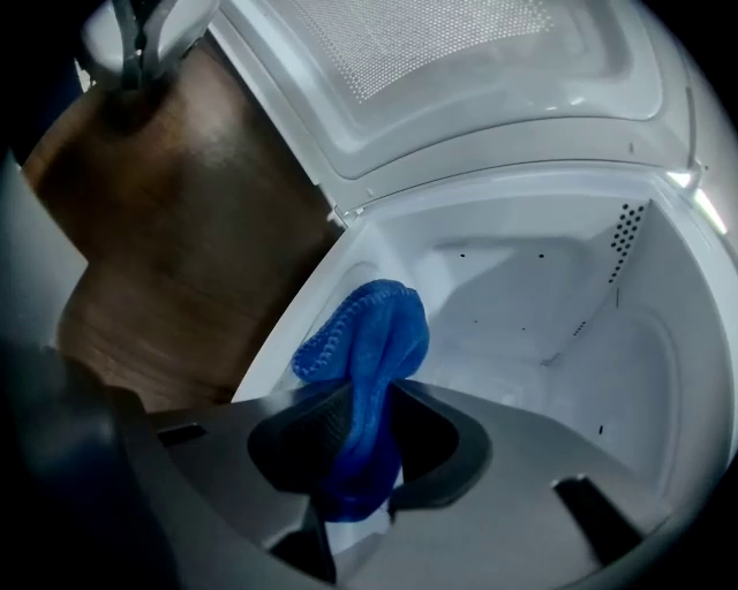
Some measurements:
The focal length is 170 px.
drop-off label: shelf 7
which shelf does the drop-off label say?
shelf 7
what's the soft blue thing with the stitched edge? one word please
cloth
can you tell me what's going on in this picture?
a gripper with black fingertips is holding a blue cloth over an open white container with small holes in it, with a brown wood-look surface off to the left.
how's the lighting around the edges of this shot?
dark, with black corners
how far away is the blue cloth at (373, 327) from the camera in this shot
Report lengths in cm. Just the number.
10.2
